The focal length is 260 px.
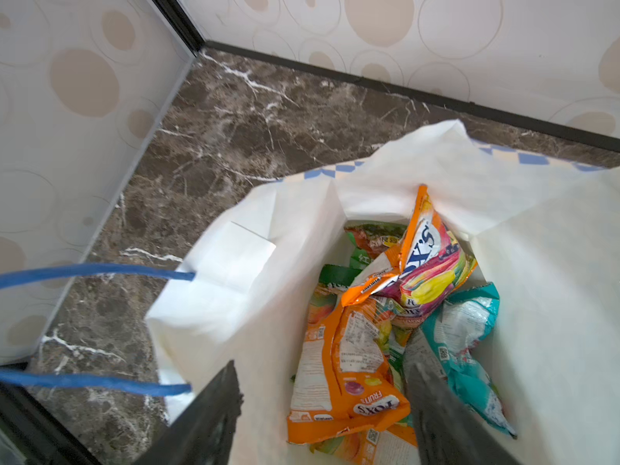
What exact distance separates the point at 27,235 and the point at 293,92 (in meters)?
0.54

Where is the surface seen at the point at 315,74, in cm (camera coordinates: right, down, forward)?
(1.2, -27.8, 49.1)

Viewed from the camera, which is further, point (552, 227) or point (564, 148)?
point (564, 148)

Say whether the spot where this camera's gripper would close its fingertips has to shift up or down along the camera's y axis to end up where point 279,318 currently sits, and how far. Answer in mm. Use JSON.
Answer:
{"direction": "down", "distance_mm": 28}

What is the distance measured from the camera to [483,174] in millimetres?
164

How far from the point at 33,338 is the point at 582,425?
2.743ft

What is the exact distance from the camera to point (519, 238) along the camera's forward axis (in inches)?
8.24

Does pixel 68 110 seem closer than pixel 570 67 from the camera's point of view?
No

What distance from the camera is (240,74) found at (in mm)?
535

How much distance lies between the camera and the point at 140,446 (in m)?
0.42

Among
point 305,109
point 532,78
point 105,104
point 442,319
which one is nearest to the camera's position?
point 442,319

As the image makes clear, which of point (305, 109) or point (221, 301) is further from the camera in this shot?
point (305, 109)

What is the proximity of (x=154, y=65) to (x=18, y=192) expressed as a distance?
333 millimetres

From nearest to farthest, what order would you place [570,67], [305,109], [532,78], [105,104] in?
[570,67] → [532,78] → [305,109] → [105,104]

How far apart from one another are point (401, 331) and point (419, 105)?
33.8 cm

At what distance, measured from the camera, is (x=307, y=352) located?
0.28 meters

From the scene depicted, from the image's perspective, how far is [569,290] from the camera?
0.565ft

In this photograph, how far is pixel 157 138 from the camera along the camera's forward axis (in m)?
0.55

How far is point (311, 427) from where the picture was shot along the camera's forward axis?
0.859 feet

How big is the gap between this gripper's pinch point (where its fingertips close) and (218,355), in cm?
11.4

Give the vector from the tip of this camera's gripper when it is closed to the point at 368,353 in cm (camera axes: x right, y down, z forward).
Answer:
(5.3, 6.3, 16.2)

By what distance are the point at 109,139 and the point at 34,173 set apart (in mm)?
131

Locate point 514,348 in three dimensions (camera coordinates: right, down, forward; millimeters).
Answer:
(195, 102, 236)

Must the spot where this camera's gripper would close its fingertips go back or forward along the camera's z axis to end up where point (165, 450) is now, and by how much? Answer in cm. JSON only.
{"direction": "back", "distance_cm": 3.4}

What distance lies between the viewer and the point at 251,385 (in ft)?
0.73

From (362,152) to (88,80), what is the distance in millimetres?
505

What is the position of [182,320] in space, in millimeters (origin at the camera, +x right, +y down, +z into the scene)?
(-79, 51, 167)
